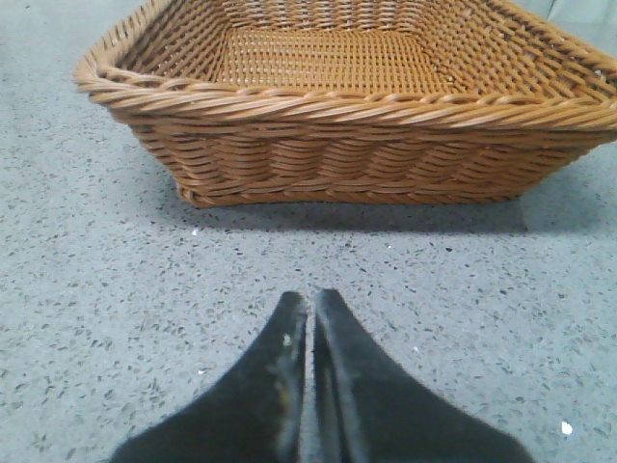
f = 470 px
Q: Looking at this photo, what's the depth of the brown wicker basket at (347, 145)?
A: about 19.1 centimetres
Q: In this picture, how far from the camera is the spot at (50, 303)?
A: about 17.6 centimetres
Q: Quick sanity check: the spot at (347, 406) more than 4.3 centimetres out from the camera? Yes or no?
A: yes
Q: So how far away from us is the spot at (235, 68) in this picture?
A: about 35.7 centimetres
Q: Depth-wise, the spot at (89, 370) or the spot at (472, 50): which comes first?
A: the spot at (89, 370)
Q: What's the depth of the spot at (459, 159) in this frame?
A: about 20.1 centimetres
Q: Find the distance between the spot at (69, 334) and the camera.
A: about 16.5 centimetres
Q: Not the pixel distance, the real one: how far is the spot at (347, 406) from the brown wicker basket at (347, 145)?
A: about 13.8 centimetres
